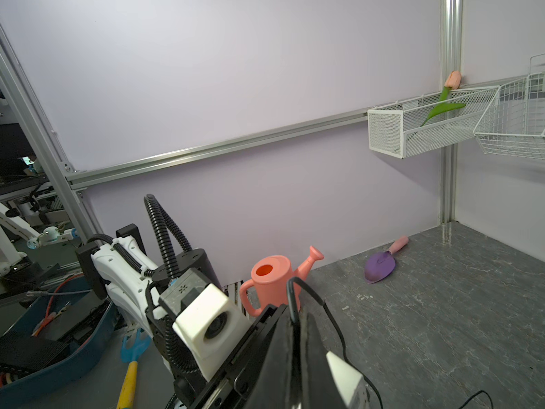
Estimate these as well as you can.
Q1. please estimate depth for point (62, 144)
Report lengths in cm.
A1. 55.0 cm.

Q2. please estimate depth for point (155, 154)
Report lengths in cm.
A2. 57.8 cm.

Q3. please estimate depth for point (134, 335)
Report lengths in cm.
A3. 61.9 cm.

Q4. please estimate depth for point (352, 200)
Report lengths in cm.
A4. 69.0 cm.

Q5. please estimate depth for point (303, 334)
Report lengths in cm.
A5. 7.9 cm.

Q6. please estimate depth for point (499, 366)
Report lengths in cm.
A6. 34.5 cm.

